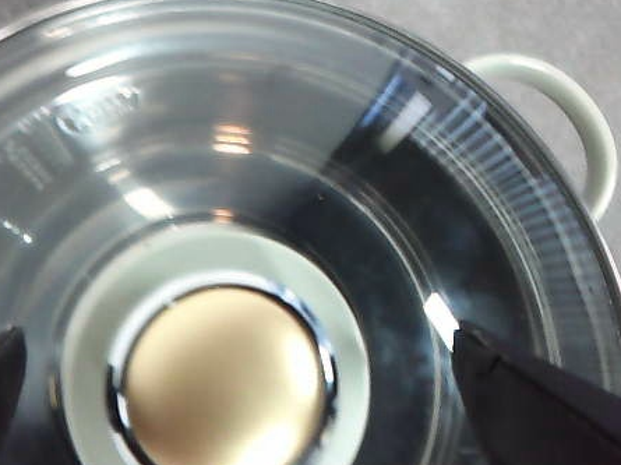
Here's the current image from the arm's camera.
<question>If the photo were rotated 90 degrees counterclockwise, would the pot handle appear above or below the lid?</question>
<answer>above</answer>
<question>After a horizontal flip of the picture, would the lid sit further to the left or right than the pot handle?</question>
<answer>right</answer>
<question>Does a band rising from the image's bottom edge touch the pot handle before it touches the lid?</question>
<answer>no</answer>
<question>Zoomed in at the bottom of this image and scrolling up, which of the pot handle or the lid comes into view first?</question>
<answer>the lid</answer>
